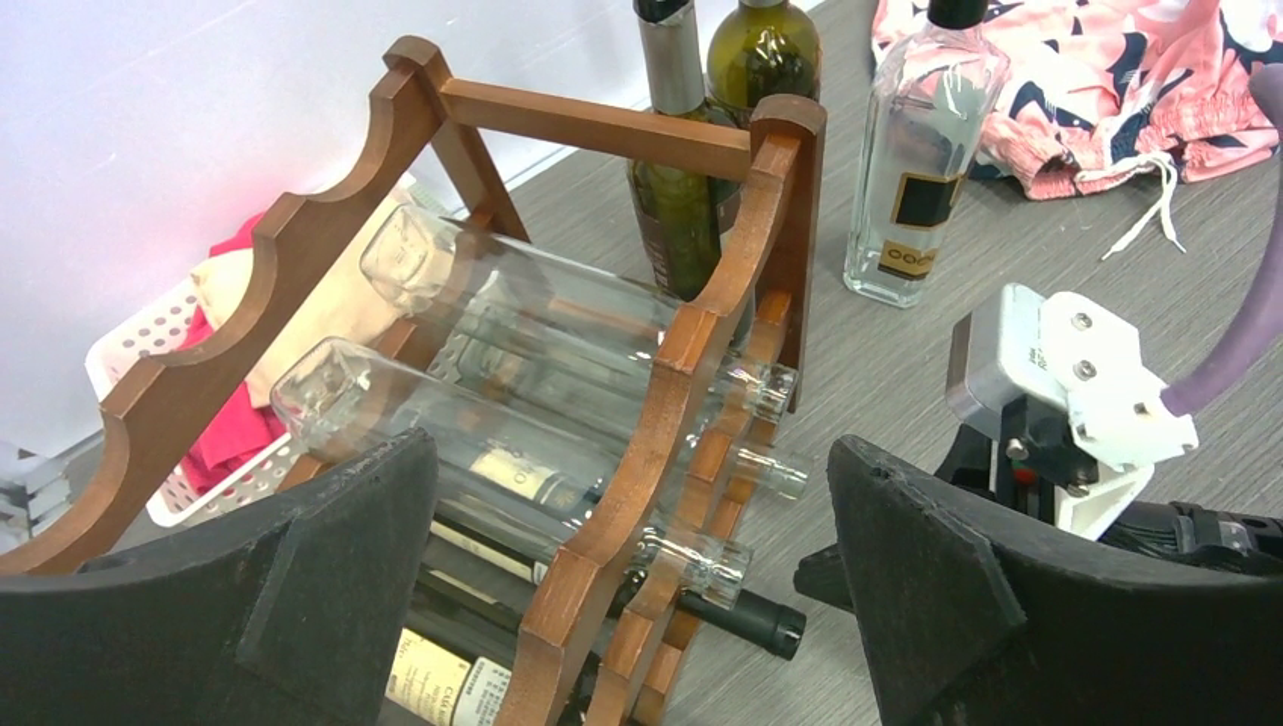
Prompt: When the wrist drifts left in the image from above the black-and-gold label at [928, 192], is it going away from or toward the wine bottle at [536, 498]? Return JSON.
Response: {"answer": "toward"}

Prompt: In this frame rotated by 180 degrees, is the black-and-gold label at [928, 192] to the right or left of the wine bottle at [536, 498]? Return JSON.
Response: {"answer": "left"}

